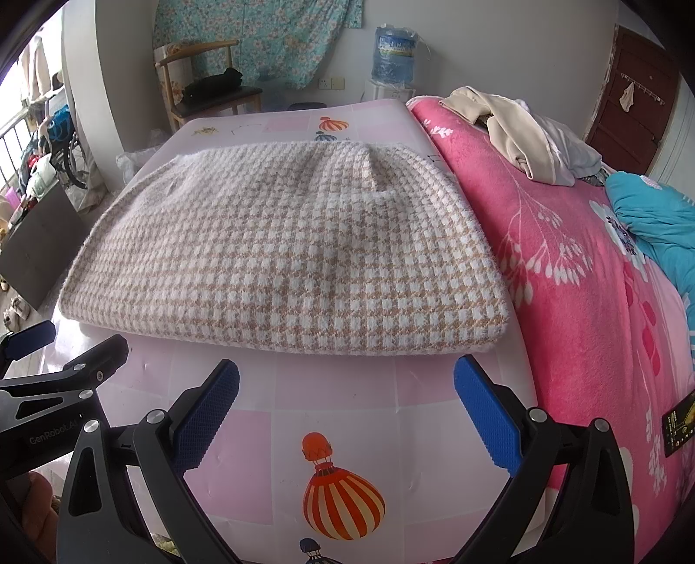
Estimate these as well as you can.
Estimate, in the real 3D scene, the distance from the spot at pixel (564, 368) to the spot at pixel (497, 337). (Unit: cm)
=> 11.1 centimeters
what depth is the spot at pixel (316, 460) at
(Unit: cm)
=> 16.9 centimeters
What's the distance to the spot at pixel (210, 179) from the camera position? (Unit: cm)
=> 26.0 centimeters
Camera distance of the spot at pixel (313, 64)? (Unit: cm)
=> 124.5 centimeters
